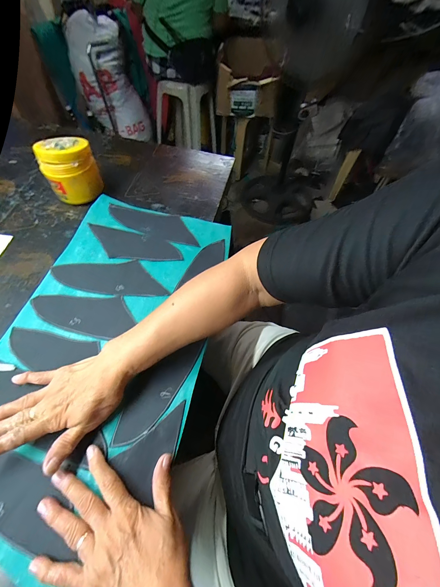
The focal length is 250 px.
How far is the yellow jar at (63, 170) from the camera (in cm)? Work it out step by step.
Edge pixels: (58, 136), (81, 204)
True size ≈ 14.2 cm
Size in the image = √((81 - 58)² + (204 - 136)²) = 72 px
Depth = focal length · true size / size in the image = 250 · 14.2 / 72 = 49.3 cm
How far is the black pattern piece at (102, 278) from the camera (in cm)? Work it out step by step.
Edge pixels: (50, 271), (169, 294)
True size ≈ 20.7 cm
Size in the image = √((169 - 50)² + (294 - 271)²) = 121 px
Depth = focal length · true size / size in the image = 250 · 20.7 / 121 = 42.8 cm
